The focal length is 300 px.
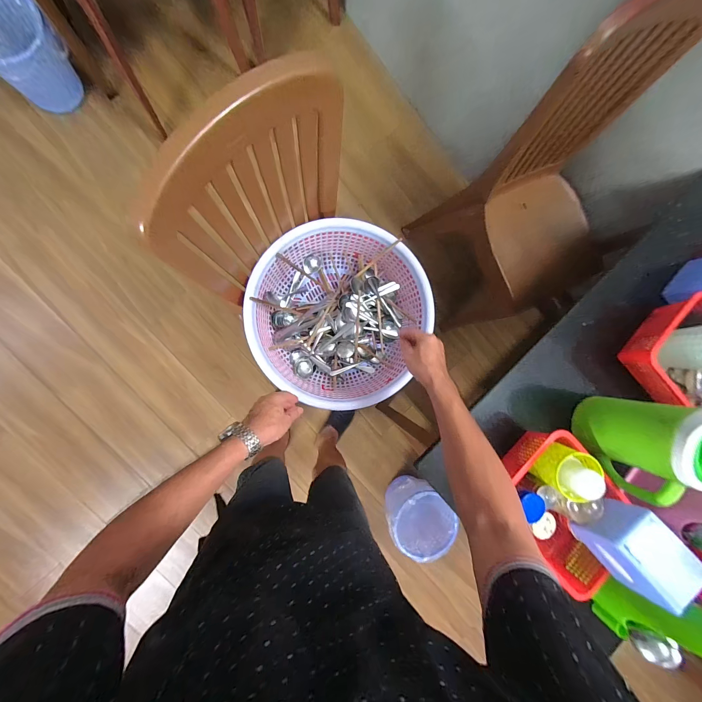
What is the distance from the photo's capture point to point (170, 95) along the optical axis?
1.205 meters

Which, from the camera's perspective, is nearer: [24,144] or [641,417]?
[641,417]

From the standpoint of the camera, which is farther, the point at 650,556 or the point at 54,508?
the point at 54,508

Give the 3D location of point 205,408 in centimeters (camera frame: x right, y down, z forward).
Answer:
(-55.4, 21.8, 112.8)

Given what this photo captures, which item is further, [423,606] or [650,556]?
[423,606]

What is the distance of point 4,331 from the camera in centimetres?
106.2

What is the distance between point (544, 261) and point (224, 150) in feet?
2.945

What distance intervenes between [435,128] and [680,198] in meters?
0.947

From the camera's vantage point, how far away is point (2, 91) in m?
1.045

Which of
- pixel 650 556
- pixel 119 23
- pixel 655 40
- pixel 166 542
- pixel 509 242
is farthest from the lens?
pixel 119 23

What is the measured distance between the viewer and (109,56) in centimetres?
101.2

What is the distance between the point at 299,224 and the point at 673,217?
909 mm

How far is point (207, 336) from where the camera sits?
1.163 meters

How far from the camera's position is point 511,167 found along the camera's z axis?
809 mm

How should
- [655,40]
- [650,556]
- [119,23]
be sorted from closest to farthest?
1. [650,556]
2. [655,40]
3. [119,23]

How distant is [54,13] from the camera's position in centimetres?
89.2

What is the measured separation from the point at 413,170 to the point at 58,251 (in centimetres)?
145.0

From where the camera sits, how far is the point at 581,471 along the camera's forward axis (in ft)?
1.722

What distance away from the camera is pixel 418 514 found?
1.136 m

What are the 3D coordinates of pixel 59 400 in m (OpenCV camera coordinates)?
(-1.055, 0.177, 1.074)

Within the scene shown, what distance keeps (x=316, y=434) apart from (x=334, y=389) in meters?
0.492

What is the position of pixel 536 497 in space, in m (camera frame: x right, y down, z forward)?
(0.345, 0.271, 0.551)

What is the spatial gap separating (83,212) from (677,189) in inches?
72.50
